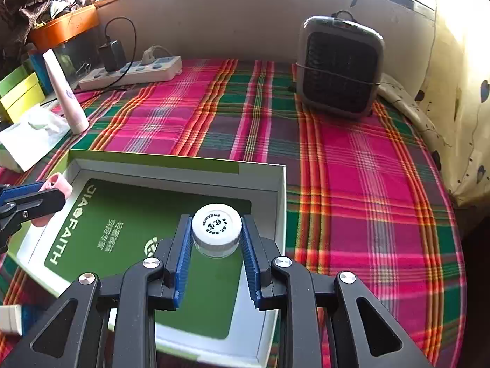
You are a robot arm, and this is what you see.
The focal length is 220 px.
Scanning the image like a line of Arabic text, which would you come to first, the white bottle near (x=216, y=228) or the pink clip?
the white bottle

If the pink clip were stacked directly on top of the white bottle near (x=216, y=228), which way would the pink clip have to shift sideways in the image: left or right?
right

